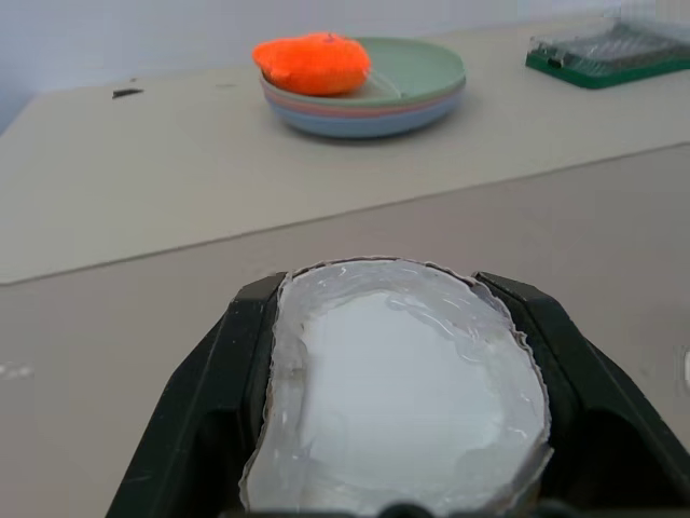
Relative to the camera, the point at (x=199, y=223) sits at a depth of 28.6 centimetres.
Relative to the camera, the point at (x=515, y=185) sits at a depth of 29.7 centimetres.
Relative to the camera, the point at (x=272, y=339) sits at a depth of 7.3 centimetres.
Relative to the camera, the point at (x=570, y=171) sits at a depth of 30.8 centimetres.
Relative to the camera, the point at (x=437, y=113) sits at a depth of 35.4 centimetres.
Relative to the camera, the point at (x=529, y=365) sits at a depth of 6.7 centimetres.
